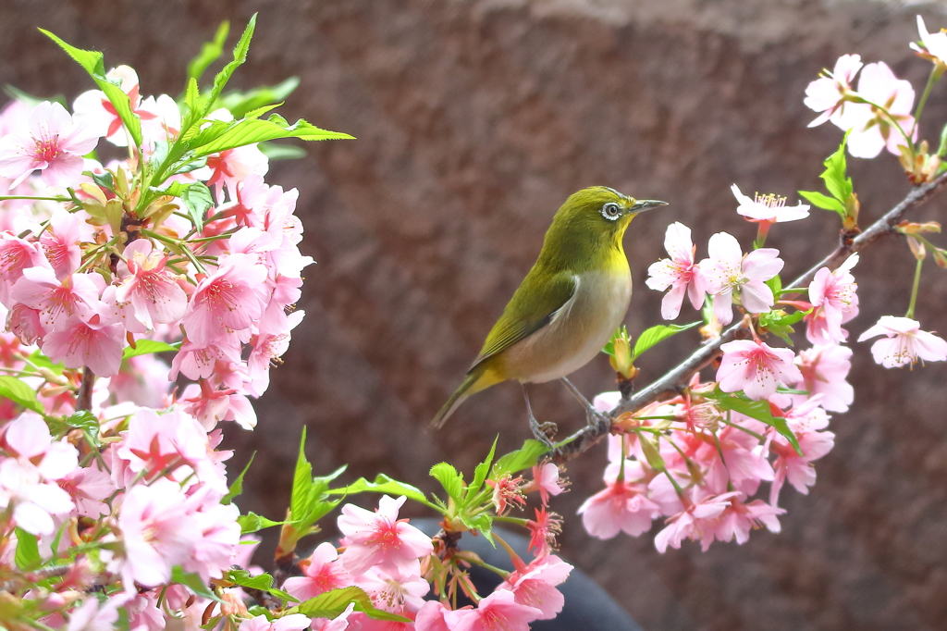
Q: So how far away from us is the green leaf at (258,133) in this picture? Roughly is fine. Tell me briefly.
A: From the viewpoint of this photo, the green leaf at (258,133) is 28 cm away.
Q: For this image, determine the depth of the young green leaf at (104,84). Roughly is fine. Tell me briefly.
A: The camera sees the young green leaf at (104,84) at a depth of 28 cm.
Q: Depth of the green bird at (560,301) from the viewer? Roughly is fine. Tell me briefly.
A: The green bird at (560,301) sits 38 cm from the camera.
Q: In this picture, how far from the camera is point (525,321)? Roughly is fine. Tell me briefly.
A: Along the camera's viewing axis, point (525,321) is 39 cm out.
